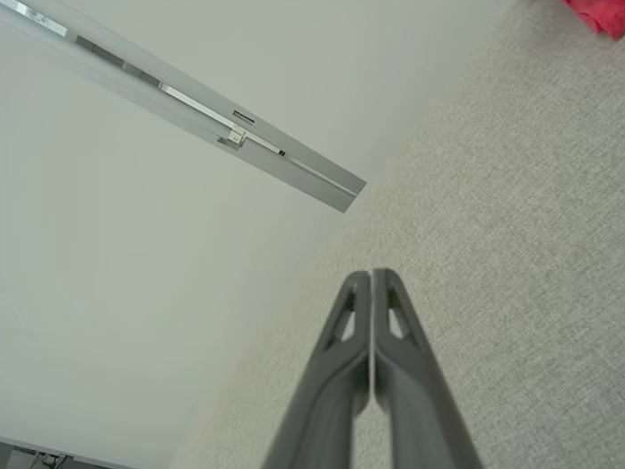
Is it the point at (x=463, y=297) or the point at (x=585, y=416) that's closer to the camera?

point at (x=585, y=416)

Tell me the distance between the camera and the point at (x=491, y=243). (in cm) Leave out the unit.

23.7

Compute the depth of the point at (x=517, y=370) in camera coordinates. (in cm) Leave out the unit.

18.6

